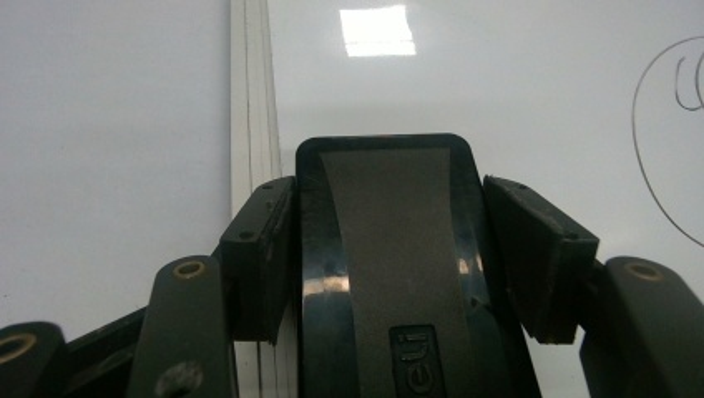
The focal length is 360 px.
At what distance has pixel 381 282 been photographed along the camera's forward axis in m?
0.08

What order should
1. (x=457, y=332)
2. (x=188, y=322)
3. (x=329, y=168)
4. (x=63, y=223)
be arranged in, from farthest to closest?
(x=63, y=223) → (x=329, y=168) → (x=457, y=332) → (x=188, y=322)

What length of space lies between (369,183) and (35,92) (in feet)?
0.52

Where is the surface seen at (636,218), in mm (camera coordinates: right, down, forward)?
(107, 7, 134)

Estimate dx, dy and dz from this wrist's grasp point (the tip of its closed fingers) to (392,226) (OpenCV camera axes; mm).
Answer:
(0, 5, -24)

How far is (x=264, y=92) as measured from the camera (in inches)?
5.67

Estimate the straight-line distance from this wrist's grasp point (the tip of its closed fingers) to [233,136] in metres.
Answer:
0.06

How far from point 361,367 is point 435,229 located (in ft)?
0.12

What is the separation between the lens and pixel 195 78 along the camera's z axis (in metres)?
0.16

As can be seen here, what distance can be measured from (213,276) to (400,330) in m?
0.04

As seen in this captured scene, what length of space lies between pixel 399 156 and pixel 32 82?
0.549 feet

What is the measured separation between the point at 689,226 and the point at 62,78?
0.863 feet

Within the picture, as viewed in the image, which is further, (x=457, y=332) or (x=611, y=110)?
(x=611, y=110)

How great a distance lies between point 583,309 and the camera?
0.07 metres

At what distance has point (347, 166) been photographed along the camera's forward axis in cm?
9.6

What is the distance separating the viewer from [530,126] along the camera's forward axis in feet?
0.50

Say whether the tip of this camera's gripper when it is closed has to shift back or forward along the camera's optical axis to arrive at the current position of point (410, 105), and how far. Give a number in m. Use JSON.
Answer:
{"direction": "forward", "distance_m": 0.043}

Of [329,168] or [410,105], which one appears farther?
[410,105]

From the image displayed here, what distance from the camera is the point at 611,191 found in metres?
0.14

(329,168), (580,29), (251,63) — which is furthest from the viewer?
(580,29)

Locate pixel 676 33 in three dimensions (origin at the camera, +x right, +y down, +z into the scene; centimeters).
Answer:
(16.7, -8.5, 18.4)

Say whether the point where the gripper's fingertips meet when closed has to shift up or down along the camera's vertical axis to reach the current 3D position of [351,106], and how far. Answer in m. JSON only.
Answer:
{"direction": "up", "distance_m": 0.041}

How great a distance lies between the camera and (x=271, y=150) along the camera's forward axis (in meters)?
0.13

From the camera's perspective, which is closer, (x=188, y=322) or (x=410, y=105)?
(x=188, y=322)

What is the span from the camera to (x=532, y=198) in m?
0.08

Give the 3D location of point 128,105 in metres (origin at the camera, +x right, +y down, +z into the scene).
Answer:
(-0.095, -0.040, 0.153)
